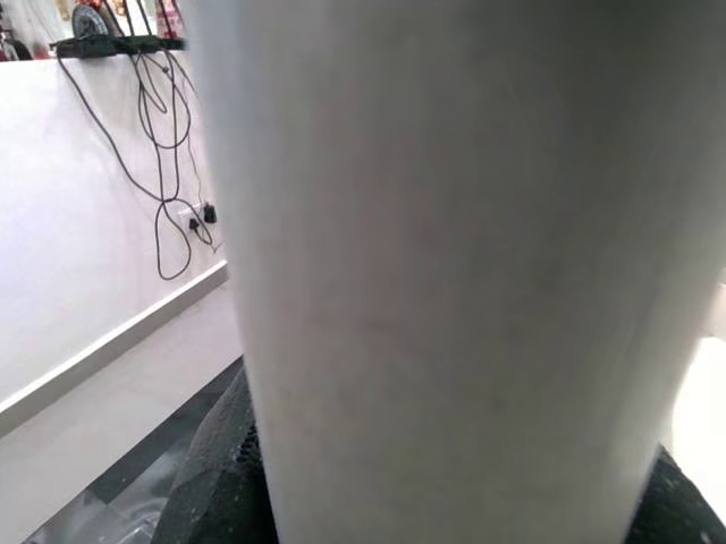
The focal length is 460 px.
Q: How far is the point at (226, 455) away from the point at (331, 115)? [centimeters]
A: 4.7 centimeters.
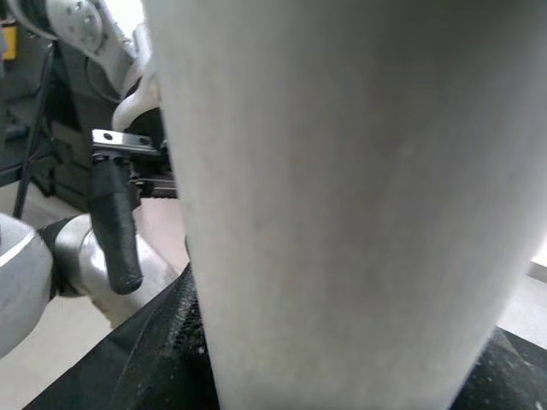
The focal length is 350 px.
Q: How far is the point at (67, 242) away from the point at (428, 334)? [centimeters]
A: 33.2 centimeters.
